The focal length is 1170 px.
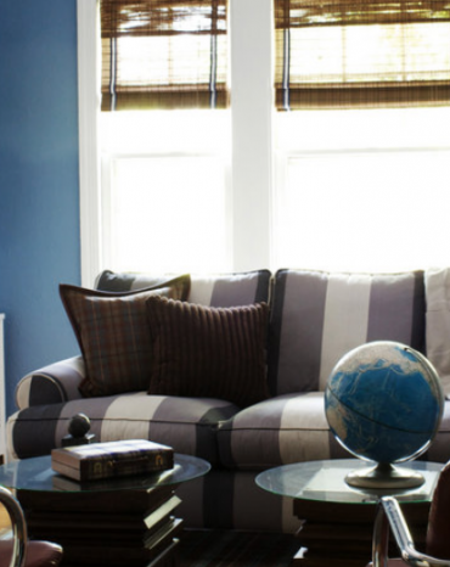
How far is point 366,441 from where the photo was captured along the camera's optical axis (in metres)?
2.83

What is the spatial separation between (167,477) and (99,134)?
3029mm

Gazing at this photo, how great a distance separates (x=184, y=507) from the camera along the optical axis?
13.6 ft

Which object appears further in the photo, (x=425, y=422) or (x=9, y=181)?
(x=9, y=181)

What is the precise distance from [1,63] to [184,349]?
2258 millimetres

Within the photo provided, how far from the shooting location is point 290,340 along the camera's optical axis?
4.63 m

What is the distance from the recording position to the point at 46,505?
3159 mm

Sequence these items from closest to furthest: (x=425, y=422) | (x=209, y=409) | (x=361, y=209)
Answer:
(x=425, y=422) < (x=209, y=409) < (x=361, y=209)

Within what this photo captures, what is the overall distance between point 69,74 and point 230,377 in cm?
218

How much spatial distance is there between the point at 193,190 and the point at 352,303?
1431mm

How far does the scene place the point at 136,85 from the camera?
5.80m

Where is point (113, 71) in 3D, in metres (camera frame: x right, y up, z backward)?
(-0.54, 1.03, -5.83)

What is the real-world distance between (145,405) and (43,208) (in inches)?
77.2

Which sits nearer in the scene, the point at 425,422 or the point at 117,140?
the point at 425,422

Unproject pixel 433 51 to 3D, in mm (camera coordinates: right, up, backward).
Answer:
(977, 1080, -5511)

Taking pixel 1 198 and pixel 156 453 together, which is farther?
pixel 1 198

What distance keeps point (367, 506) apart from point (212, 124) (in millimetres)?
3144

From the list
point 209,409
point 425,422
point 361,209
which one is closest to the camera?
point 425,422

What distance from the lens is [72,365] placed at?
4560 millimetres

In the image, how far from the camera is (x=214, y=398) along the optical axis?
4373mm

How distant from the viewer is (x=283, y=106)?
5.65 meters

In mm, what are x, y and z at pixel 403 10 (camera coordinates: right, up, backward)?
(835, 1271, -5528)

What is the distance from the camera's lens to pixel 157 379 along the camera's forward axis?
4.41 metres
